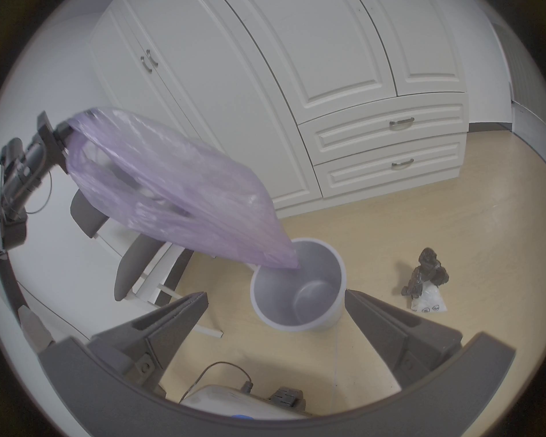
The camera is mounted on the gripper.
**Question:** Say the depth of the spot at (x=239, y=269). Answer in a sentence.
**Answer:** It's about 74.4 cm away.

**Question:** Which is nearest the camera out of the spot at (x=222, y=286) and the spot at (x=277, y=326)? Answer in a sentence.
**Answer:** The spot at (x=277, y=326) is closer to the camera.

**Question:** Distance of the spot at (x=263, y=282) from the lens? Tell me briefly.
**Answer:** Around 38.6 cm.

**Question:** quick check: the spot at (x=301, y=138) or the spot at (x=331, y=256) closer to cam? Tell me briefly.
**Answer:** The spot at (x=331, y=256).

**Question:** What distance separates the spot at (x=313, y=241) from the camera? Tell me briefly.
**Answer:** Maybe 36.5 cm.

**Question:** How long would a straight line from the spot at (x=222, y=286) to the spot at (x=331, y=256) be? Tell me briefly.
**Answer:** Somewhere around 60.9 cm.

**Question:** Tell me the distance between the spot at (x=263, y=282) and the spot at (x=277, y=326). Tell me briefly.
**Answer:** ~14.3 cm

